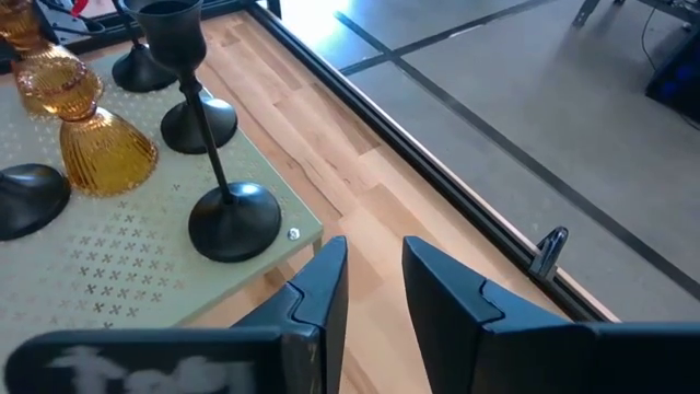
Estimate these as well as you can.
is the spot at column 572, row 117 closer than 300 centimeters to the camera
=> yes
